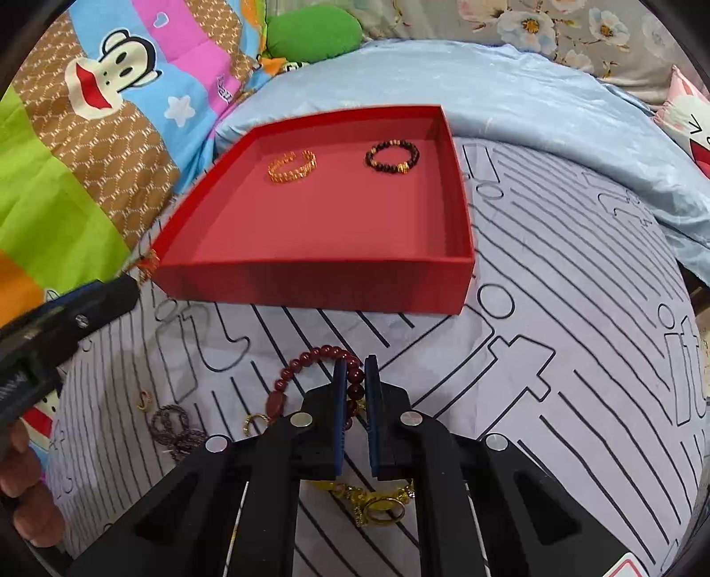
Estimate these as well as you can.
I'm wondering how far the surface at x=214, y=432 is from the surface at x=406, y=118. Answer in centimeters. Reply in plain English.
Roughly 34.5 centimetres.
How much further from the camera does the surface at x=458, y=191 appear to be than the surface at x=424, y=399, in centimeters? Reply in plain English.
It's 2.5 centimetres farther away.
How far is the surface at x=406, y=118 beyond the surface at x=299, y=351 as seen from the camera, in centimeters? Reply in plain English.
Roughly 9.7 centimetres farther from the camera.
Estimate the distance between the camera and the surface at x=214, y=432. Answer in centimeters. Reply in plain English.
14.3 centimetres from the camera.
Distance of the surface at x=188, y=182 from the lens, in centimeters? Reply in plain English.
Approximately 36.6 centimetres.
